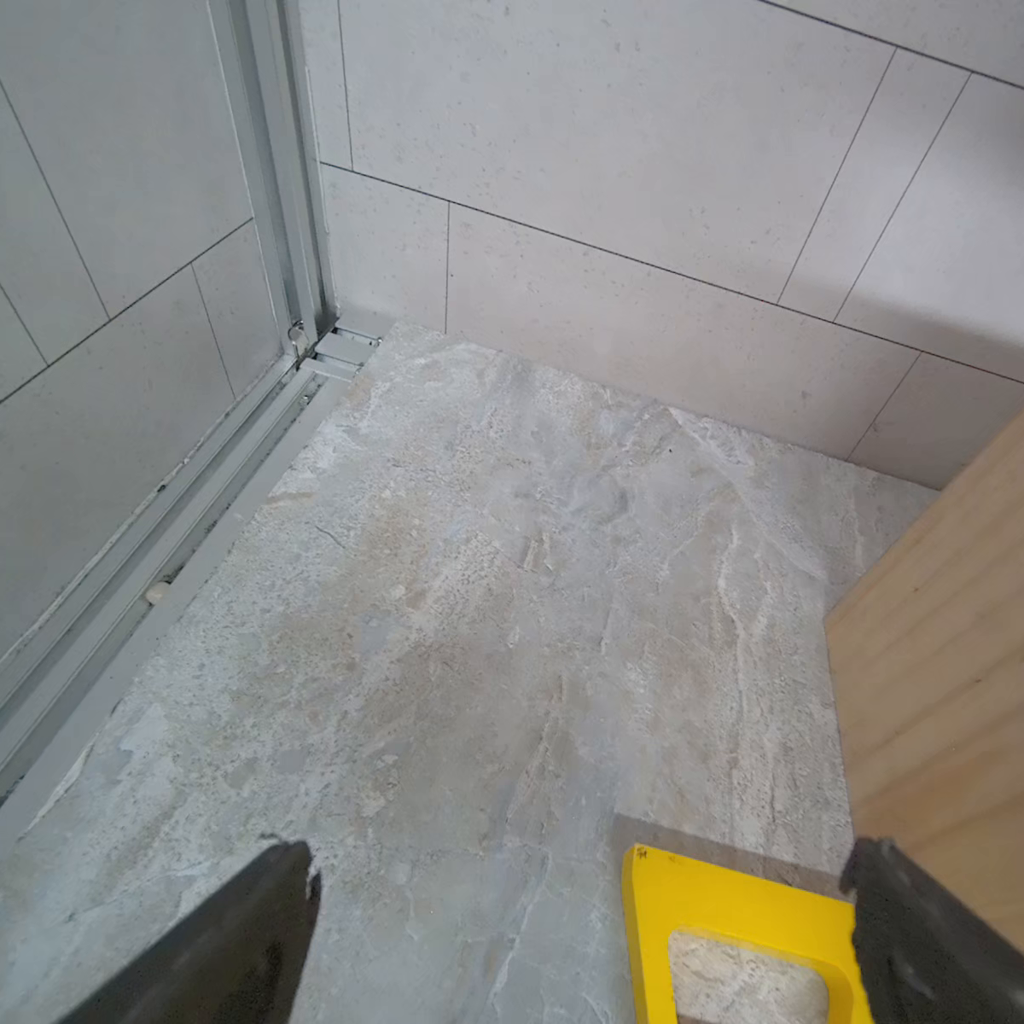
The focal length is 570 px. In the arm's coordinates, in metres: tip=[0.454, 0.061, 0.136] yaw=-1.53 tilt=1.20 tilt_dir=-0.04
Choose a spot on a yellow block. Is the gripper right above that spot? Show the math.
Yellow block: at (683, 893)
Where the gripper would land: (505, 970)
Error right in the picture: about 0.060 m
Error up in the picture: about 0.021 m
Picture right, in the arm's axes = (cos(yaw), sin(yaw)) = (cos(-1.53), sin(-1.53)) = (0.041, -0.999)
Picture up, in the arm's axes = (-sin(yaw), cos(yaw)) = (0.999, 0.041)
Move = error right * picture right + error up * picture up = 0.060 * (0.041, -0.999) + 0.021 * (0.999, 0.041) = (0.023, -0.059) m
Target = tip + move = (0.454, 0.061) + (0.023, -0.059) = (0.477, 0.002) m
Distance to move = sqrt(0.023^2 + (-0.059)^2) = 0.063 m
Lined up (within 0.02 m)? 0.063 >= 0.02, so no
